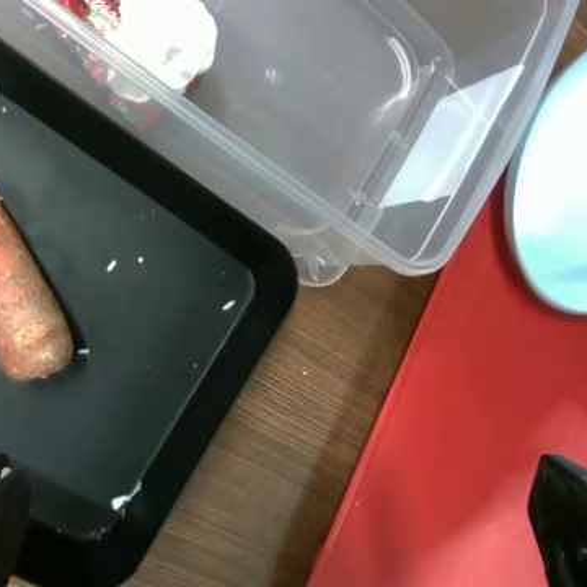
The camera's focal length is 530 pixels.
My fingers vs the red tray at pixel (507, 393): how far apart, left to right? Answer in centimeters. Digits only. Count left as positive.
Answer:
-15.8
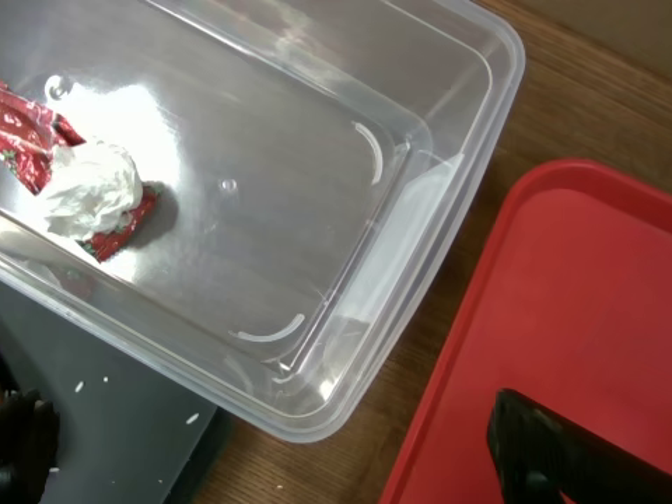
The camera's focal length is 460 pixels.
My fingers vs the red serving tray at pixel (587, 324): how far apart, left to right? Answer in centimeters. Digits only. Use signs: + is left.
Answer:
-18.9
